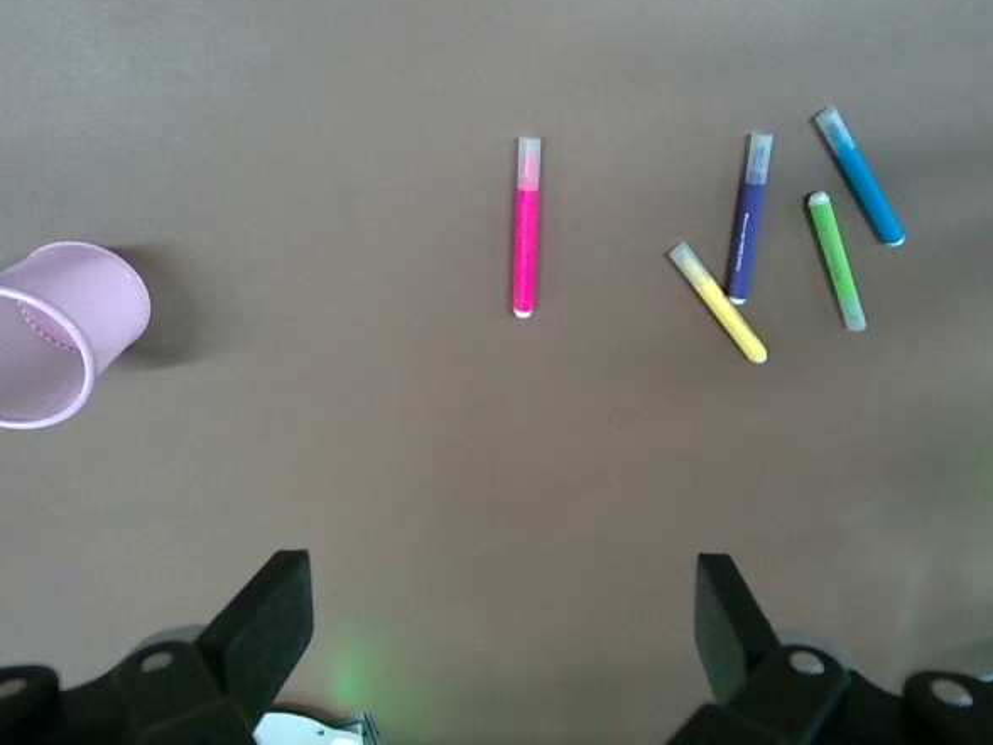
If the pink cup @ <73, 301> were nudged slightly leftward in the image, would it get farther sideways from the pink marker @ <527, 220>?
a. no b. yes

b

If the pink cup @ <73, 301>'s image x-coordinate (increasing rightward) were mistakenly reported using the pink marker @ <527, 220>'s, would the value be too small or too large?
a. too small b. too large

b

